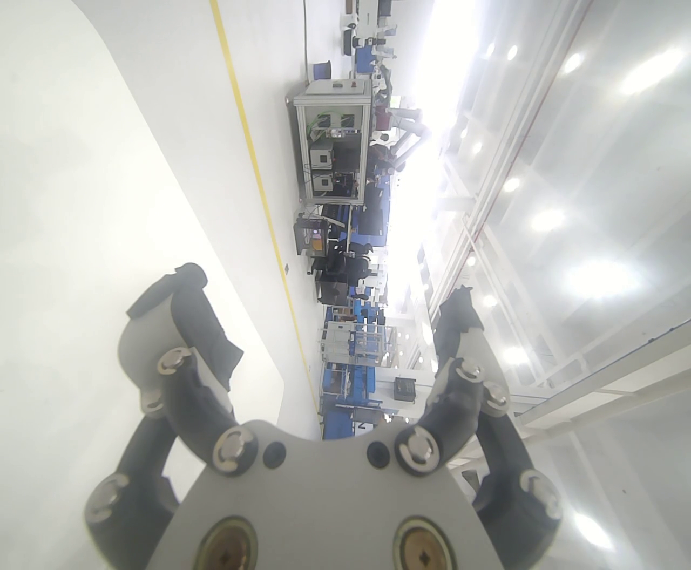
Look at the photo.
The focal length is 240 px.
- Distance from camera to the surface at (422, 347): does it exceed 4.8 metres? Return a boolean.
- True
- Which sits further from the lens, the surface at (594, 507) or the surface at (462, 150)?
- The surface at (462, 150)
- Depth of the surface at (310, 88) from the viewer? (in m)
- 2.85 metres
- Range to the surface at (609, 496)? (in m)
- 3.58 metres
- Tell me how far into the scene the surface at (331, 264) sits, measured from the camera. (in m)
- 4.28 metres
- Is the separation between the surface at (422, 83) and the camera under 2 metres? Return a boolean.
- False
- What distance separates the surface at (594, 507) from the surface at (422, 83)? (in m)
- 8.32 metres
